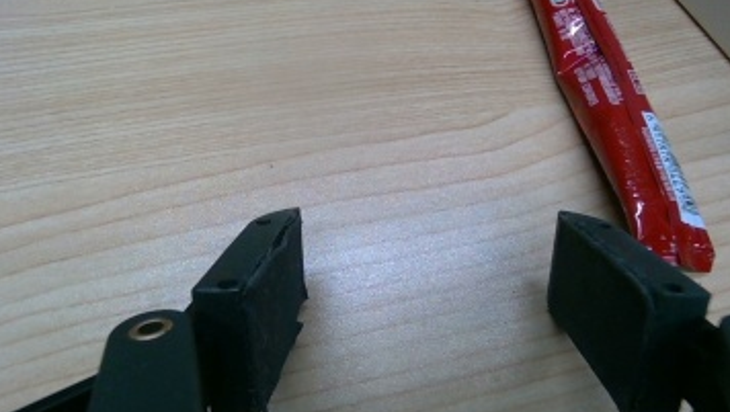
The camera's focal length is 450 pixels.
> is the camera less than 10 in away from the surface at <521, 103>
yes
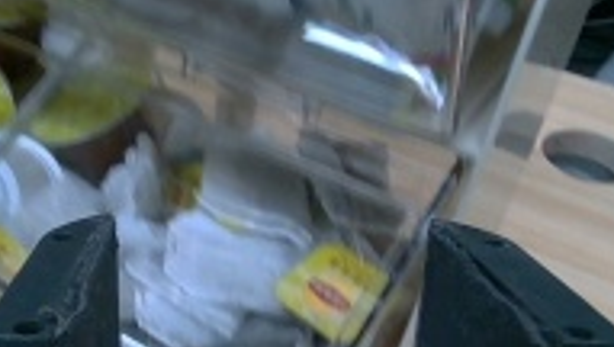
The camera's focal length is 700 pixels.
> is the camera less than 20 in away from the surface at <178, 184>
yes
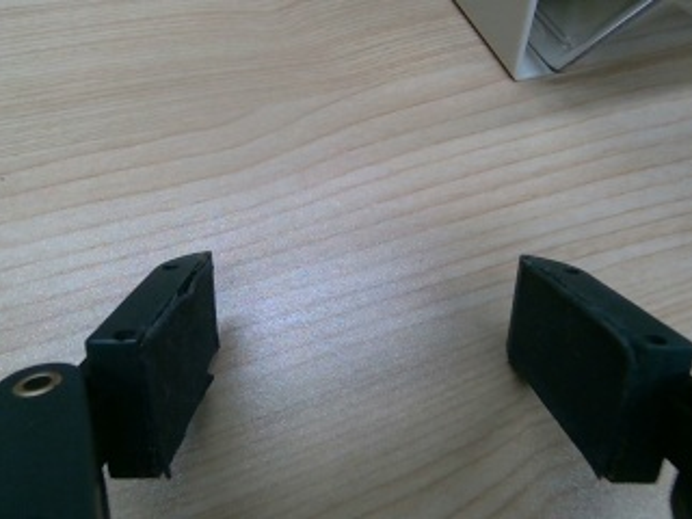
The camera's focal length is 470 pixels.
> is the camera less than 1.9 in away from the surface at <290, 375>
no
